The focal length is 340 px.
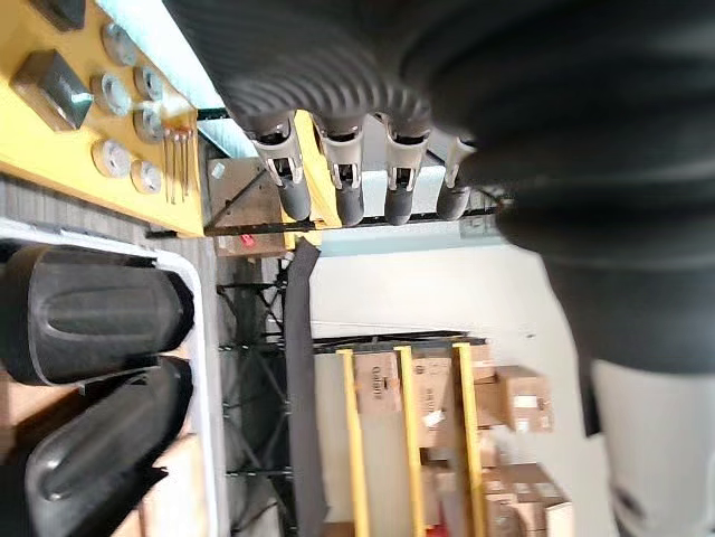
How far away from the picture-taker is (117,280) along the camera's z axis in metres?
0.433

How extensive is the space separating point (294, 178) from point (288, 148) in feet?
0.074

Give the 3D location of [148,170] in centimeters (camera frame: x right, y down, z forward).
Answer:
(-53.0, -26.2, 81.5)

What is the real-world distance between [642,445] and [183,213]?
40.79 inches

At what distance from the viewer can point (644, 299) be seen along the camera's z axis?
5.1 cm

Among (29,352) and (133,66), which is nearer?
(29,352)

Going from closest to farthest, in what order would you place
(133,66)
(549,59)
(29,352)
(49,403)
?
1. (549,59)
2. (29,352)
3. (49,403)
4. (133,66)

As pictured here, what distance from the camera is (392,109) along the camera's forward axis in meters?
0.085

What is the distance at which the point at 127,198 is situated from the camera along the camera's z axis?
0.771 metres

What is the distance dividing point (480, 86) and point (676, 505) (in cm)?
10.2

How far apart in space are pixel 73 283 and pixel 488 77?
1.557ft

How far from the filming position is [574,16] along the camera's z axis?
1.65 inches

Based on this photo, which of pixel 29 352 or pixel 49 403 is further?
pixel 49 403

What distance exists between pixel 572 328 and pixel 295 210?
144 mm

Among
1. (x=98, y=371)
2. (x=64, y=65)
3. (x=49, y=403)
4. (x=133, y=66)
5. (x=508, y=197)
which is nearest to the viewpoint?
(x=508, y=197)

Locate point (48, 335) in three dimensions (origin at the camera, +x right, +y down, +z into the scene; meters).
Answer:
(-0.322, 0.055, 0.339)

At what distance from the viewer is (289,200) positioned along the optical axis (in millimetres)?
169

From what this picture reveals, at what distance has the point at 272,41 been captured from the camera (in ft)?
0.218

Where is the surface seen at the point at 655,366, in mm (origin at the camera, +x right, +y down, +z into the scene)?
(46, 14, 55)

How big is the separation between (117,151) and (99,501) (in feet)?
2.257

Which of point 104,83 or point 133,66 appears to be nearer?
point 104,83

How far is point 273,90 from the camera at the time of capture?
8.0cm

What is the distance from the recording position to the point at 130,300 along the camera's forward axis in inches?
17.62
